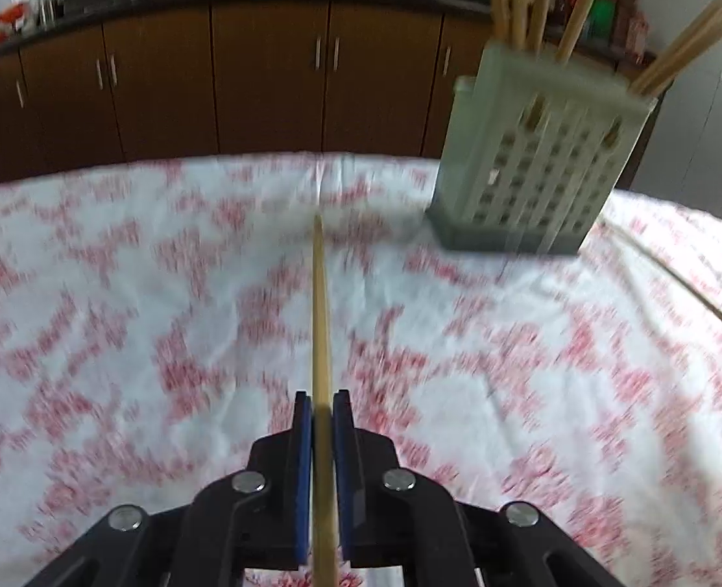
- What's the distance from my viewpoint to pixel (380, 100), in centimetres? Leave out the unit.
= 128.0
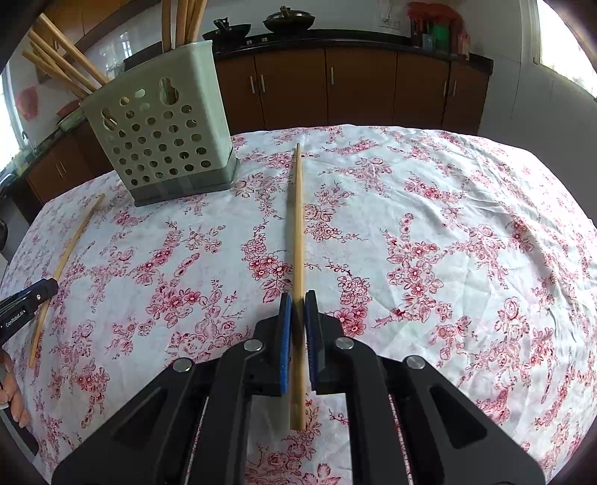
- What's the distance from my viewpoint to pixel (311, 102), in centimetres? Leave out the unit.
= 114.0
